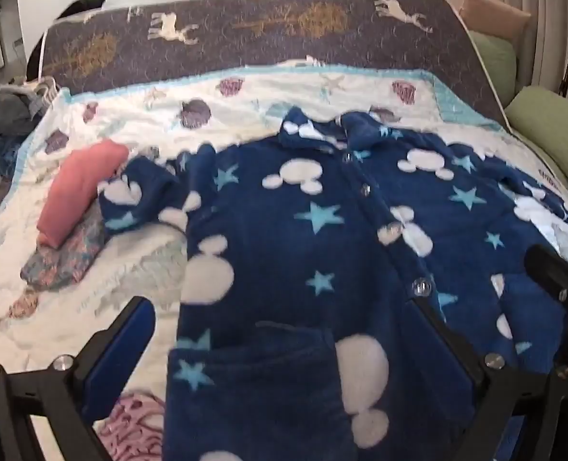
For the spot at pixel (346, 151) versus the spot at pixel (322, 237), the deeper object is the spot at pixel (346, 151).
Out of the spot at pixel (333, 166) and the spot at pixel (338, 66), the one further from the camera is the spot at pixel (338, 66).
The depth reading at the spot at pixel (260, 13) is 0.98m.
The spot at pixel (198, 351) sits 0.19m from the camera.
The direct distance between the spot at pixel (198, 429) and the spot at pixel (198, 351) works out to 0.06m.
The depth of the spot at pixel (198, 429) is 0.15m.
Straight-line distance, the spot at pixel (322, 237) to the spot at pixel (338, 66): 0.84m.
